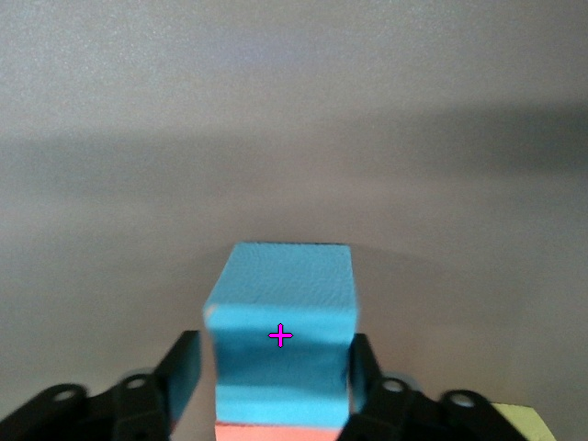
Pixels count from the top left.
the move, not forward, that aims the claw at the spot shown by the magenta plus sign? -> right 0 centimetres; up 2 centimetres
